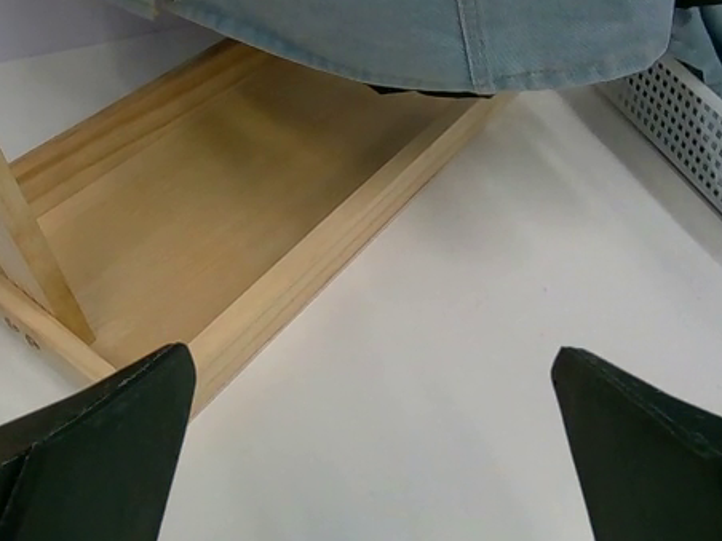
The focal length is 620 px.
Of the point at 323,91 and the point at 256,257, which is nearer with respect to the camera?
the point at 256,257

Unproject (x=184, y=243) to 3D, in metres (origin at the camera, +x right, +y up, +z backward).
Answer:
(-0.140, 0.022, -0.503)

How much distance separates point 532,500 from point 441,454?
0.211ft

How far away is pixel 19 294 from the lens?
403 millimetres

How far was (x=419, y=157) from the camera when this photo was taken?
0.509m

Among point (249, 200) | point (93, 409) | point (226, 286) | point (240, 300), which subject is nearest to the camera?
point (93, 409)

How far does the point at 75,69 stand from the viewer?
0.644 meters

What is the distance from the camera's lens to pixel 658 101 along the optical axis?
585 mm

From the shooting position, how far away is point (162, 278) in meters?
0.480

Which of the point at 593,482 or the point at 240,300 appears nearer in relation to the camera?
the point at 593,482

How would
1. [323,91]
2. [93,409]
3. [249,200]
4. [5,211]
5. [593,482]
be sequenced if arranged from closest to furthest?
[93,409]
[593,482]
[5,211]
[249,200]
[323,91]

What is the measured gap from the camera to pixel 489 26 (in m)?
0.336

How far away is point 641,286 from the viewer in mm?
503

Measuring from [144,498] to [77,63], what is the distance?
2.109 ft

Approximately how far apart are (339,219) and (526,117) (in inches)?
11.04

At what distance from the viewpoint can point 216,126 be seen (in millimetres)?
590

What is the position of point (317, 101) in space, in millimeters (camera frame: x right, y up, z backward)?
(-43, 168, -623)

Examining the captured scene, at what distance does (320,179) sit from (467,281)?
162 mm

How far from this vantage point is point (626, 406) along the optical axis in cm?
10.6

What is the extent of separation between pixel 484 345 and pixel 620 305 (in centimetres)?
12.3

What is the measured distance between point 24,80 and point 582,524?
637mm

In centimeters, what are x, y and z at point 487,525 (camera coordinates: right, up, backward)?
(7.9, -15.9, -38.0)

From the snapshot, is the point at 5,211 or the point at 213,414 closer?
the point at 5,211
